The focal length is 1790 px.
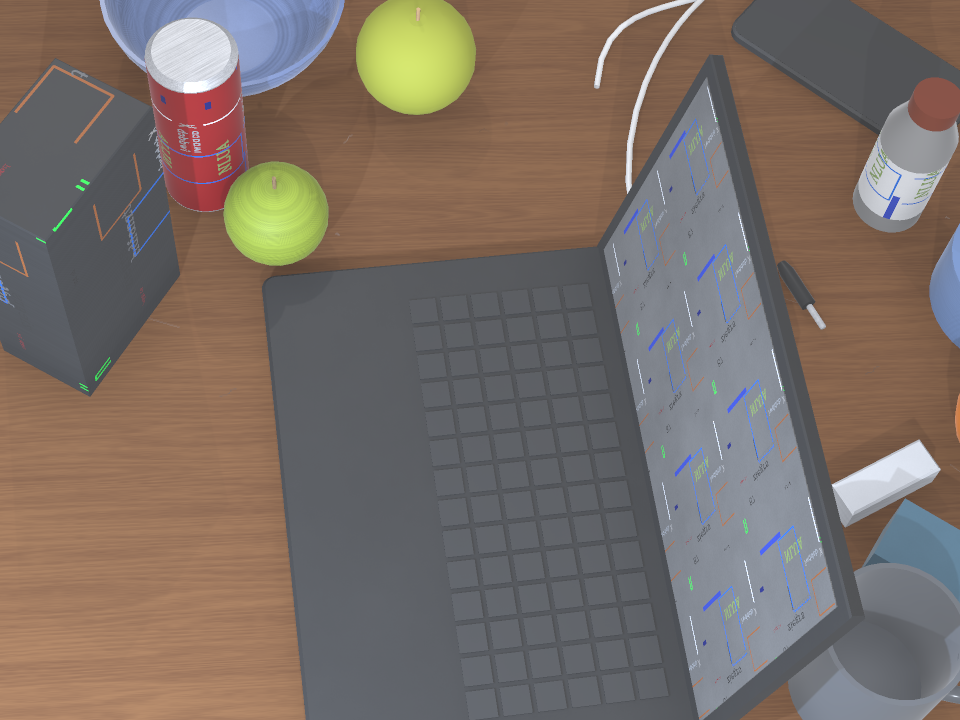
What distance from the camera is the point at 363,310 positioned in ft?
3.567

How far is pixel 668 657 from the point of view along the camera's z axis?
3.274 feet

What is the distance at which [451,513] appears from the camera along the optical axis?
102.8 cm

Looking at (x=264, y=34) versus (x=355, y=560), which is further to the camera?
(x=264, y=34)

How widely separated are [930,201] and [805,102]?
10.7 cm

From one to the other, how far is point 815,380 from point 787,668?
270mm

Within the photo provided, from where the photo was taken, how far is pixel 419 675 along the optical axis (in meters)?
0.984

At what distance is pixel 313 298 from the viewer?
1.089 meters

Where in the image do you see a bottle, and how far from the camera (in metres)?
(909, 157), 1.081 metres

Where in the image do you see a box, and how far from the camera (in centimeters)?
(80, 226), 93.5 centimeters

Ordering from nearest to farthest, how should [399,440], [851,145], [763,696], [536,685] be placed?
[763,696], [536,685], [399,440], [851,145]

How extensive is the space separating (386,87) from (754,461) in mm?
370

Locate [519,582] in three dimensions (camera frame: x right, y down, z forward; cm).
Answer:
(2.2, 12.6, 101.3)

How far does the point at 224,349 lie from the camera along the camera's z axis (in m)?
1.082

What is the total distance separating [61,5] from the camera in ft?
3.914

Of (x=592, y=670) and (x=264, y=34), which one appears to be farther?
(x=264, y=34)

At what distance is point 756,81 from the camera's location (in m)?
1.201

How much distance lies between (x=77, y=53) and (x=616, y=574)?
49.6 cm

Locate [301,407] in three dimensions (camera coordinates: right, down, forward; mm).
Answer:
(-105, 28, 1054)
